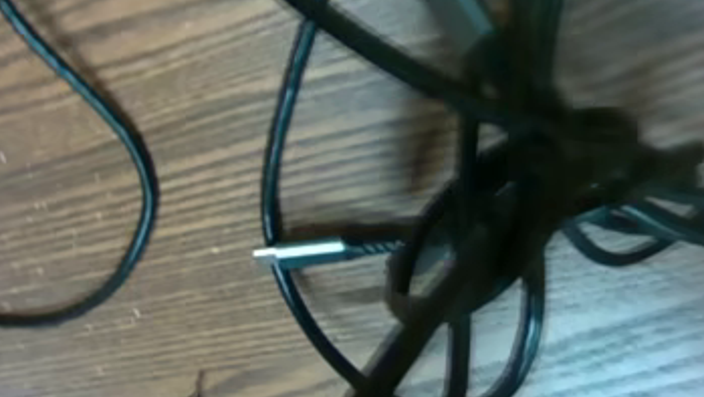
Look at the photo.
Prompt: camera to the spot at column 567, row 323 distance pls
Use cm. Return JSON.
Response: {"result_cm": 19.8}

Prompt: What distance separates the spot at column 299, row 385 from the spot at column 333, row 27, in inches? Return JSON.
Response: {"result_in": 4.9}

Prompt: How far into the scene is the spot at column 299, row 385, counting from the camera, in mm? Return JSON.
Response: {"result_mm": 230}

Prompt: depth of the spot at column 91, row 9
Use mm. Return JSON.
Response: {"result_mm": 198}

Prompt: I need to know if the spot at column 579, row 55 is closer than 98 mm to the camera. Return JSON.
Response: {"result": false}

